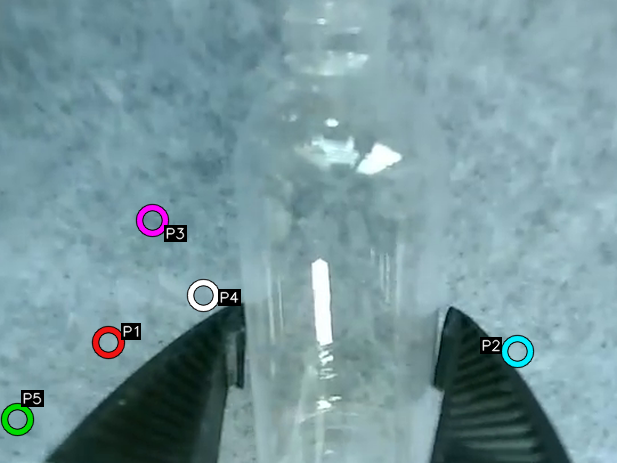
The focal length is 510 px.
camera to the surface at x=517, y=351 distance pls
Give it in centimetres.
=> 14.0 cm
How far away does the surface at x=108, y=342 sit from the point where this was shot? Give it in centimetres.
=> 13.5 cm
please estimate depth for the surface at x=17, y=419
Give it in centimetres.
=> 14.3 cm
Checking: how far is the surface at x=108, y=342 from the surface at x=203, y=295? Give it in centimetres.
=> 2.9 cm
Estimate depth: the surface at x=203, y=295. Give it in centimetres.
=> 13.1 cm
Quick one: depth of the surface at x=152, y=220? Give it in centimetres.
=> 12.3 cm
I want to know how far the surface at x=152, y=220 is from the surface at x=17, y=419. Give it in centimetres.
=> 7.3 cm
